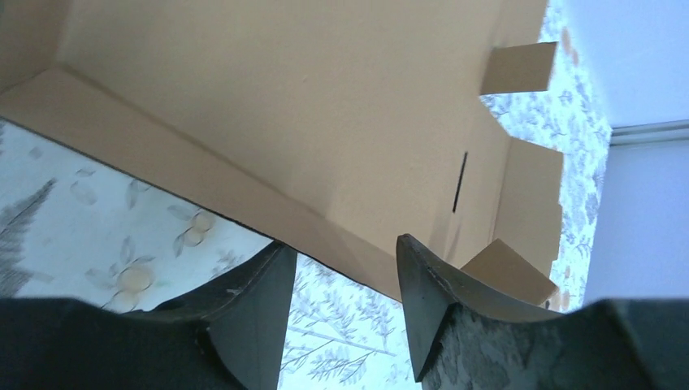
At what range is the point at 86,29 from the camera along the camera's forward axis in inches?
5.37

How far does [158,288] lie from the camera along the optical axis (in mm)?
156

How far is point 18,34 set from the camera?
123 millimetres

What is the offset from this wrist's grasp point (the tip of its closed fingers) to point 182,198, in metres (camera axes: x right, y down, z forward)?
(-0.075, -0.018, 0.011)

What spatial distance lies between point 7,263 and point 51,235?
1.5 cm

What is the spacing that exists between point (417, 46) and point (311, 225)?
6.55 inches

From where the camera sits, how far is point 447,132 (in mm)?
298

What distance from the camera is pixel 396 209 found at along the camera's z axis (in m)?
0.256

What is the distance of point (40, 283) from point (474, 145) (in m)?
0.317

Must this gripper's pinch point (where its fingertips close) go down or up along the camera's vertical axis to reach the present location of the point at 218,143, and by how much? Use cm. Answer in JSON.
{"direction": "up", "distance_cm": 4.5}

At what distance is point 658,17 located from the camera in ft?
1.555

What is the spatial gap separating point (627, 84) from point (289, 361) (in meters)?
0.694

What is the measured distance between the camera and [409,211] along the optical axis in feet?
0.872

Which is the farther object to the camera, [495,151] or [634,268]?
[634,268]

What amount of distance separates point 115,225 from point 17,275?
3.4 centimetres

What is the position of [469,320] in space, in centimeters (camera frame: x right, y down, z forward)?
(2.1, 2.1, 6.1)

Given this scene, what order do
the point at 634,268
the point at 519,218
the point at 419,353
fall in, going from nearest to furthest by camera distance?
the point at 419,353, the point at 519,218, the point at 634,268

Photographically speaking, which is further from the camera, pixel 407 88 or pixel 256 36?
pixel 407 88

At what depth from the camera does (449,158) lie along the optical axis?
0.301 meters

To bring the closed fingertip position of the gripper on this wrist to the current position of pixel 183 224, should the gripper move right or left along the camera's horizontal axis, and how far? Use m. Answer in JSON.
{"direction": "left", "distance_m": 0.076}

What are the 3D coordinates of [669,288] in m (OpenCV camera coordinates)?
(0.487, 0.136, 0.526)

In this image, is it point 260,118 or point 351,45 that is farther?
point 351,45

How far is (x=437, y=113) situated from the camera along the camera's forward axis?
289mm

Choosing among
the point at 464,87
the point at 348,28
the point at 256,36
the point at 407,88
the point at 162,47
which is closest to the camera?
the point at 162,47

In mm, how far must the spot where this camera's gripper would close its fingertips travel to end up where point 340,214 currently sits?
73

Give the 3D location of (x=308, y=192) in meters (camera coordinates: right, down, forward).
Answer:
(-0.023, -0.004, 0.205)

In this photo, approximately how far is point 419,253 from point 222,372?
0.071 metres
